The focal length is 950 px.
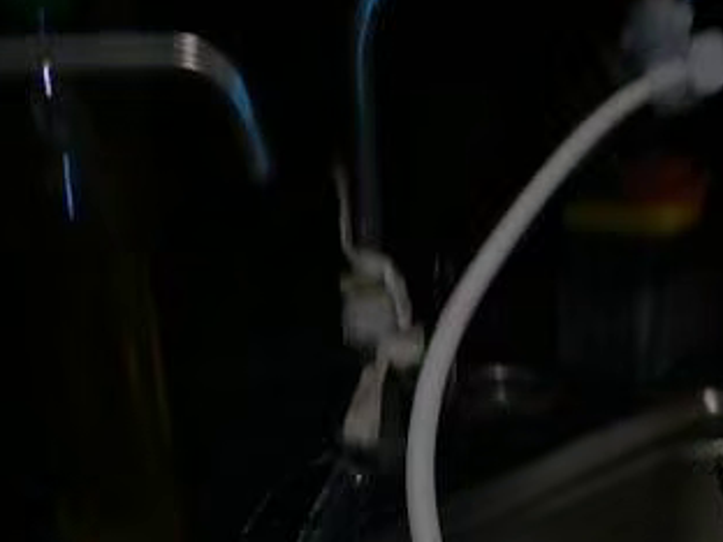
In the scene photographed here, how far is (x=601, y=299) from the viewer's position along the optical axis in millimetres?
651

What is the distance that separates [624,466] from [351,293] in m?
0.216

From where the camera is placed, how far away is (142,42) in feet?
0.966

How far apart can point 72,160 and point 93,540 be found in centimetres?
17.3

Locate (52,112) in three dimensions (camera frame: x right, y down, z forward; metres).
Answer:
(-0.118, -0.060, 0.387)

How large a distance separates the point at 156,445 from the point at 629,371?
360mm

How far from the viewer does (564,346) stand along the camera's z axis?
2.213 feet

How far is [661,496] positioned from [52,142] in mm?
419

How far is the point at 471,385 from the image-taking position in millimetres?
608

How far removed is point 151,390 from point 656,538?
348 mm

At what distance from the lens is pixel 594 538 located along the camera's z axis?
55.4 centimetres

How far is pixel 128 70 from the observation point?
0.296 metres

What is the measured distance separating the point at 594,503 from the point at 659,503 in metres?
0.060

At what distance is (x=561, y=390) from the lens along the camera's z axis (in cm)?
62.8

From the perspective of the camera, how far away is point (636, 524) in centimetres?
57.2

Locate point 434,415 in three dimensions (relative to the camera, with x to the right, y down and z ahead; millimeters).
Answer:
(30, 58, 371)

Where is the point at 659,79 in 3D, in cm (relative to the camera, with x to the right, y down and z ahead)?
(15.0, -9.6, 46.5)

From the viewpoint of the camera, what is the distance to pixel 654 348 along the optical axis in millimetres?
653
